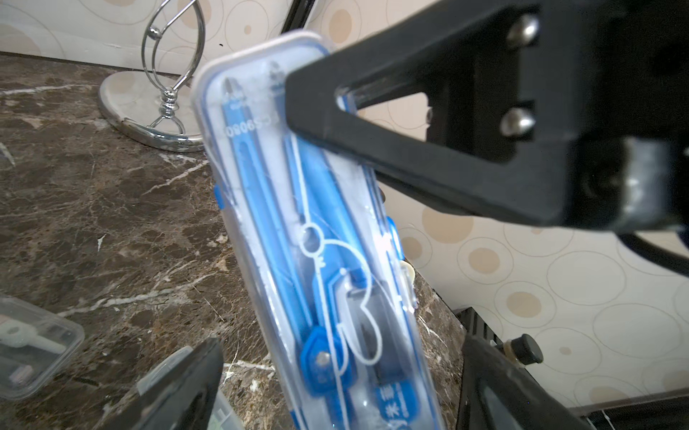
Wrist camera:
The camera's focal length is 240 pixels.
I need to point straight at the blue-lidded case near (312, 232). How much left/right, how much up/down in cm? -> 0.9 cm left; 4.9 cm up
